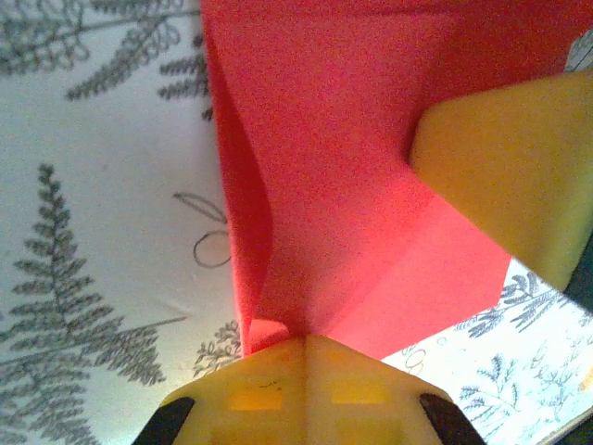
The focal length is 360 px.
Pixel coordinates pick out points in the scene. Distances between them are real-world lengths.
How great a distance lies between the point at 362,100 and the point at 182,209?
0.133 feet

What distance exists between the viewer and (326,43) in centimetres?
6.3

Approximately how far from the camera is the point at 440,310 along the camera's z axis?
0.117 meters

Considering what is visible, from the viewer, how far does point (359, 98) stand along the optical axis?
0.071m

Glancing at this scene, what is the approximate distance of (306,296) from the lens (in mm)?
86

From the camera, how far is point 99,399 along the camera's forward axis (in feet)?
0.236

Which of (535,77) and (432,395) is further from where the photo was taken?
(535,77)

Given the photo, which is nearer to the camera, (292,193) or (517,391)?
(292,193)

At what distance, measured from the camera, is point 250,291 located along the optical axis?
0.079m

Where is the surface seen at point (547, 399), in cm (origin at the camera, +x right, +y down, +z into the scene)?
(15.1, 10.7, 21.7)

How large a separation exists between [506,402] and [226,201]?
19.6 cm

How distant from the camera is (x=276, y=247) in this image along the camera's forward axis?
77mm

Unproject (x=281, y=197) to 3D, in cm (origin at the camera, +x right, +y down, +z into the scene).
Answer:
(-0.4, -0.5, 7.2)

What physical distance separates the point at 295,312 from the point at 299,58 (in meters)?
0.056

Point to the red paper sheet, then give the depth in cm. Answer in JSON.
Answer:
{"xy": [361, 185], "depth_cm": 8.0}

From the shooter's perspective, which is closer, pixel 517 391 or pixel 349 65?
pixel 349 65

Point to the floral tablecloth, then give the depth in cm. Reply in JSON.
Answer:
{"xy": [93, 232], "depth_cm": 5.9}

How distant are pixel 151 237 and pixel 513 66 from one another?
9.2 cm

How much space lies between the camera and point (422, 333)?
118mm
